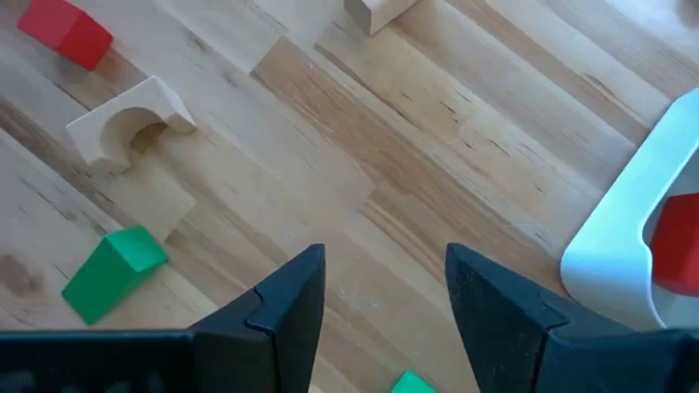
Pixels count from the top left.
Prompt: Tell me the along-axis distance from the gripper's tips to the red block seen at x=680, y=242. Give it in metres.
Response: That'd be 0.104 m.

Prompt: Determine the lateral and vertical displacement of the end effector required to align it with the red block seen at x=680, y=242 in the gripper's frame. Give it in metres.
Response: The alignment correction needed for the red block seen at x=680, y=242 in the gripper's frame is 0.195 m to the right and 0.050 m down.

